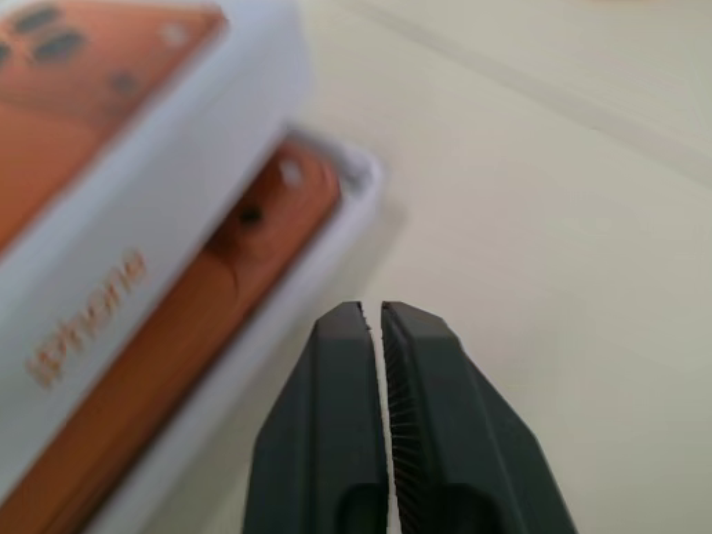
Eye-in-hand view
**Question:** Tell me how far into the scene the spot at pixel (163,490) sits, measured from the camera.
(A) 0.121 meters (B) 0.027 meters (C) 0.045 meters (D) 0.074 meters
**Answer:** A

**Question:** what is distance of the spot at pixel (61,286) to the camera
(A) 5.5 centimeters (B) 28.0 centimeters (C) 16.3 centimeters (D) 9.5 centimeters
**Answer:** D

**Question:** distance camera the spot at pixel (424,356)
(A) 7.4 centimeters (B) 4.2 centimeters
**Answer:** A

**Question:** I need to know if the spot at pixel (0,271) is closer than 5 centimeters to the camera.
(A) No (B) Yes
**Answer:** A

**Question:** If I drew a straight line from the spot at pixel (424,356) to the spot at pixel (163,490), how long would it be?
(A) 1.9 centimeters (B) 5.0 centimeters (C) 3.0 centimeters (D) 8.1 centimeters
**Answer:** D

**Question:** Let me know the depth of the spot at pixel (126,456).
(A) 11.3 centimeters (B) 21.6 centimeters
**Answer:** A

